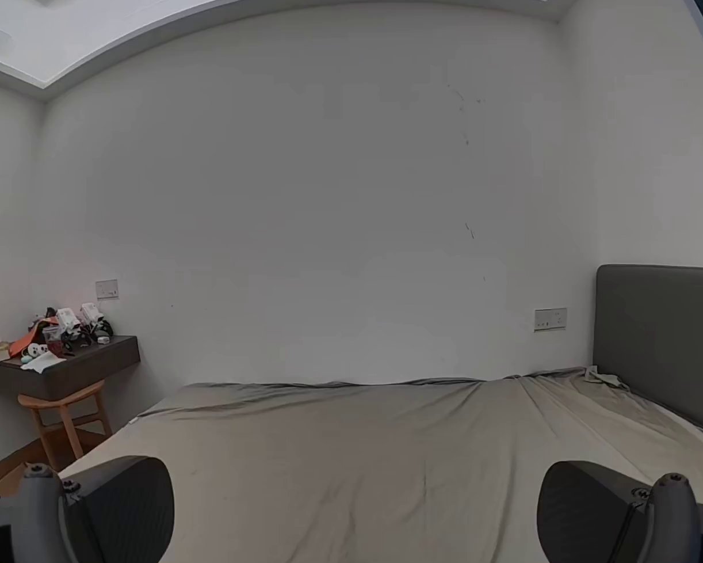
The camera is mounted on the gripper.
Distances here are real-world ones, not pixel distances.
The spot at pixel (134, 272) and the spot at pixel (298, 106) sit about 109 cm from each other.
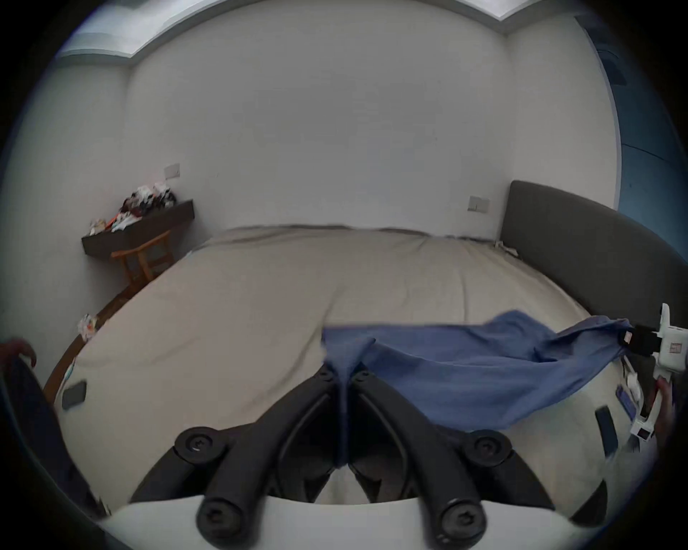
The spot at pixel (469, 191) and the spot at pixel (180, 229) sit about 210 cm from each other.
